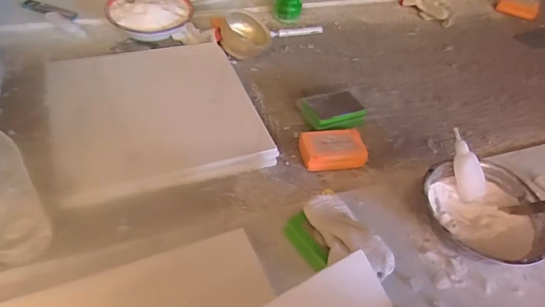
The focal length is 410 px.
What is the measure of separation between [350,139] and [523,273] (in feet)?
0.92

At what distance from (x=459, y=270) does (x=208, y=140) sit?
37.8 cm

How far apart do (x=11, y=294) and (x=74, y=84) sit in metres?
0.32

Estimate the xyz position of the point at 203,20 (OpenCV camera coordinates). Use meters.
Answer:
(-0.148, -0.286, 0.880)

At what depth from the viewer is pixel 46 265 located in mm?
460

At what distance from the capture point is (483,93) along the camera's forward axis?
0.81 metres

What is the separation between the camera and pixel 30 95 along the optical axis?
0.65 m

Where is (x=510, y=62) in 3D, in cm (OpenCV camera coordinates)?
(52.4, -19.9, 90.9)

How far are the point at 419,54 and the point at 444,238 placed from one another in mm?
479

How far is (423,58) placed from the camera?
0.87 metres

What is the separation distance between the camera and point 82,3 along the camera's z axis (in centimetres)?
89.2

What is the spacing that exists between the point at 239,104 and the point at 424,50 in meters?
0.47

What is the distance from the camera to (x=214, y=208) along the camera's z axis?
551 mm

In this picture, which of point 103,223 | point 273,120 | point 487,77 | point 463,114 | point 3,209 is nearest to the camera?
point 3,209

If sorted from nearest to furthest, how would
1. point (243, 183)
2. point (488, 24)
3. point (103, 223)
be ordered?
point (103, 223)
point (243, 183)
point (488, 24)

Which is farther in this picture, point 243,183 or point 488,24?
point 488,24

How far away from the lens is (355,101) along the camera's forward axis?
0.71 m

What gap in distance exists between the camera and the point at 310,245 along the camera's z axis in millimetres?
495

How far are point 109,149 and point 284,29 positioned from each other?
1.569 feet

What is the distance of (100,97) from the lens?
1.991 feet

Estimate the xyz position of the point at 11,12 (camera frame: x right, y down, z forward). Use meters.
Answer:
(-0.528, -0.285, 0.819)

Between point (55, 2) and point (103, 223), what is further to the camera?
point (55, 2)

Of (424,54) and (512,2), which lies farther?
(512,2)
